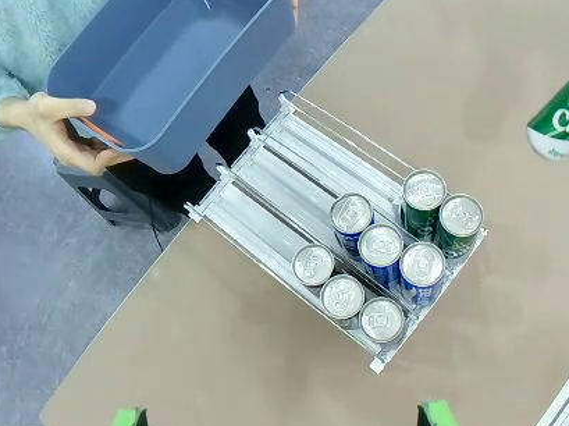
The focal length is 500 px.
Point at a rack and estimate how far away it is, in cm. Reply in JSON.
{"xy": [269, 205], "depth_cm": 75.9}
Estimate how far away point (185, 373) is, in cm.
72.3
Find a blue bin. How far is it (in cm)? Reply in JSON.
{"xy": [191, 28], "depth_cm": 63.3}
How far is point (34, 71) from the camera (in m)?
0.638
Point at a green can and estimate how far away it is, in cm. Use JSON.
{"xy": [568, 119], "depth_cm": 39.4}
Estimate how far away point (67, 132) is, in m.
0.559
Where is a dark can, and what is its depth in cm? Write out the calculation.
Position in the image: (352, 209)
Edge pixels: (329, 215), (364, 229)
Size in the image = sqrt((364 - 329)^2 + (229 - 215)^2) = 38 px
Real size: about 4.4 cm
Distance = focal length * real size / size in the image = 500 * 4.4 / 38 = 57.9 cm
